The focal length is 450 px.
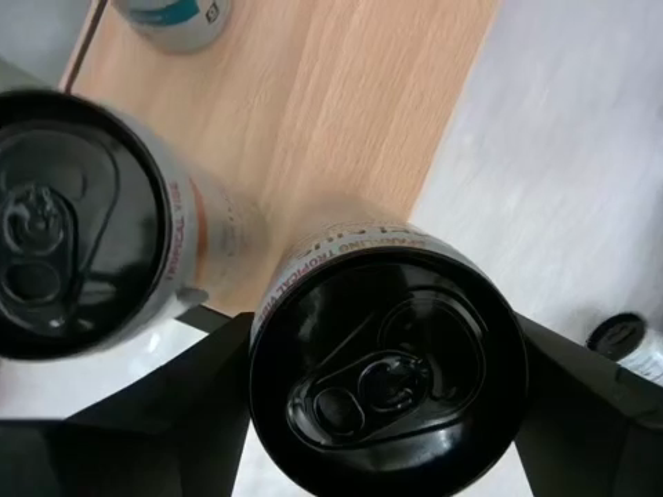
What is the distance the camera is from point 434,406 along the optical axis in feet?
0.285

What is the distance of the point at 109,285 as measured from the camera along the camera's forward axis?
0.084 m

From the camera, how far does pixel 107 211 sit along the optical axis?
0.276 feet

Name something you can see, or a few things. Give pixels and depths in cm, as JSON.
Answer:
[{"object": "dark-topped soda can", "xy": [383, 366], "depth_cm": 8.6}]

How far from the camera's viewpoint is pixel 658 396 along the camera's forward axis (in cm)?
6.6

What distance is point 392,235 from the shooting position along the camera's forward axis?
0.092 m

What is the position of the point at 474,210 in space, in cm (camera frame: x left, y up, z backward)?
(-12.3, 3.3, -38.8)

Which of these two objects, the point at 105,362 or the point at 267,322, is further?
the point at 105,362

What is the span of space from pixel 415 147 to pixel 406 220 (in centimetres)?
3.9

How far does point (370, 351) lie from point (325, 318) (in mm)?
11

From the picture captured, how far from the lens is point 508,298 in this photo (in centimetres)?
38.9

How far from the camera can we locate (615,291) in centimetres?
39.4

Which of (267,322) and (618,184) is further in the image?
(618,184)

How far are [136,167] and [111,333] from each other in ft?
0.105

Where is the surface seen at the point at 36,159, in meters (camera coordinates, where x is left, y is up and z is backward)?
(0.056, 0.017, -0.083)

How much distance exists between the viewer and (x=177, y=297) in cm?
9.7

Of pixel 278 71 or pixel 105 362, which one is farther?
pixel 105 362
